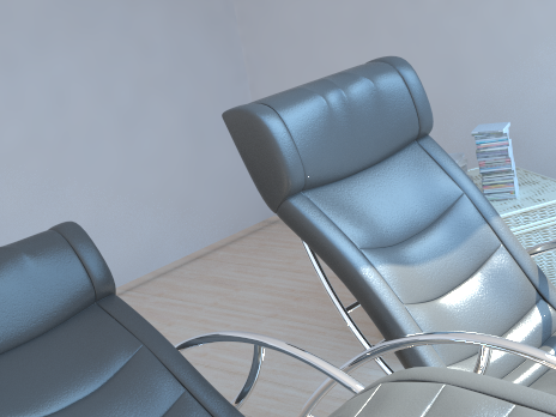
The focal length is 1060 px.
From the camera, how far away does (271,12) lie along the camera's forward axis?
19.3ft

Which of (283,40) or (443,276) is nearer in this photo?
(443,276)

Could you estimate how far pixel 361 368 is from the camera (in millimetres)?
4211

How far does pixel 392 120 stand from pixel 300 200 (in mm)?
500

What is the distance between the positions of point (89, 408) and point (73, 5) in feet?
9.46

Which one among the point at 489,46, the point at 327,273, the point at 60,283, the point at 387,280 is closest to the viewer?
the point at 387,280

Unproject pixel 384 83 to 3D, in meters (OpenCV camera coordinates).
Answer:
(0.34, -0.40, 3.37)

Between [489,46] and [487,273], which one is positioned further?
[489,46]

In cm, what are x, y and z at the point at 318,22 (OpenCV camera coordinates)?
(22, -100, 568)

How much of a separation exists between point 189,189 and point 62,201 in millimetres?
832

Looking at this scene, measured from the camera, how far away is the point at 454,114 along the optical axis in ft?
17.2

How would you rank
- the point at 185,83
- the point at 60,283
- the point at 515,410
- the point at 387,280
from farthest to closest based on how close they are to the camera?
the point at 185,83 > the point at 60,283 > the point at 387,280 > the point at 515,410

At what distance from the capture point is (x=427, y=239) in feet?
10.6

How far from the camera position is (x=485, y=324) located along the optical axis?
315 centimetres

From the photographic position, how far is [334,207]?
3109mm

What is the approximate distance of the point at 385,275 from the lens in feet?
9.90

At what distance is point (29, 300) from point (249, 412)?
1188 millimetres

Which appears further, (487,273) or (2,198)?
(2,198)

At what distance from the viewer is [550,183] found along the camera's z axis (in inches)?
172

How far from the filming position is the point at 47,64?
5.24 meters

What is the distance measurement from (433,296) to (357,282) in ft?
0.93

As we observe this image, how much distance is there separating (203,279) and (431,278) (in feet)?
8.60

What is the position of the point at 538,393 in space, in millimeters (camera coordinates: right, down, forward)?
(541, 383, 2223)
